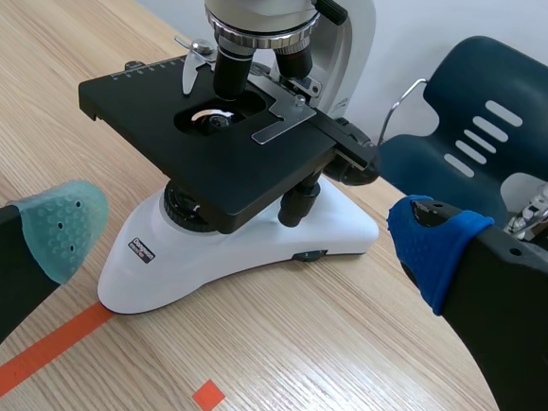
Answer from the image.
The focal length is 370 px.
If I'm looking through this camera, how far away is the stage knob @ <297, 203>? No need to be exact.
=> 306mm
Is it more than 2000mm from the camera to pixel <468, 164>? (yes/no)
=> No
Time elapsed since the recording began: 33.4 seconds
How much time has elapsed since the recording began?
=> 33.4 seconds have elapsed since the recording began.
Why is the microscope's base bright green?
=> The microscope's base isn't green; it is white.
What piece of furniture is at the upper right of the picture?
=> A chair
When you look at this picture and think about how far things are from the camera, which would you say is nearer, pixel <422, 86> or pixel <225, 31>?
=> Pixel <225, 31>
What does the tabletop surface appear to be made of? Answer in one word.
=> Wood
